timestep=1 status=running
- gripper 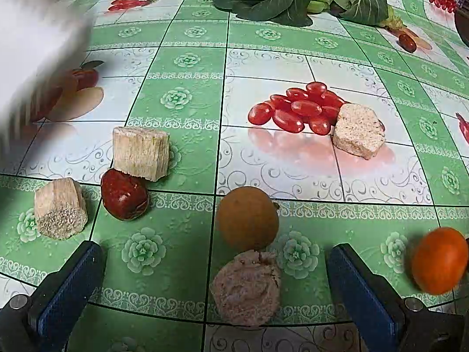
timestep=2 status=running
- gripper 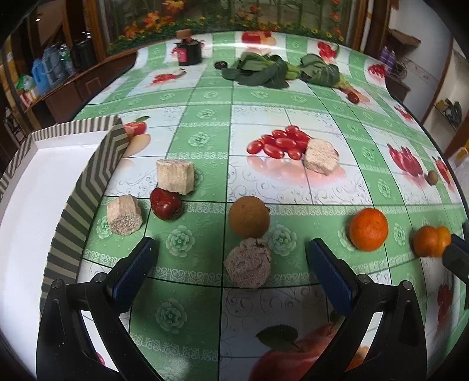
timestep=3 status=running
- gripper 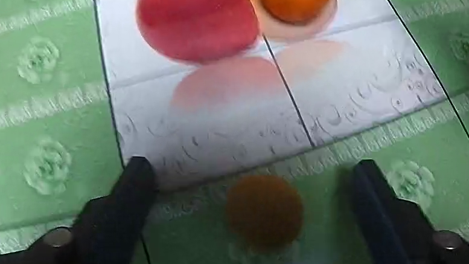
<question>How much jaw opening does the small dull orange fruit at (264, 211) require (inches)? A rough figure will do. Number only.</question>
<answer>1</answer>
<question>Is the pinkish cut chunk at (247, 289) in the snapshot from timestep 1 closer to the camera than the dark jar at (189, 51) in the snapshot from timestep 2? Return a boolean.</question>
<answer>true</answer>
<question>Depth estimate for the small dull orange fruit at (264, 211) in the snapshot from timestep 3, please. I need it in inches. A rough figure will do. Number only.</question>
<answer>4</answer>
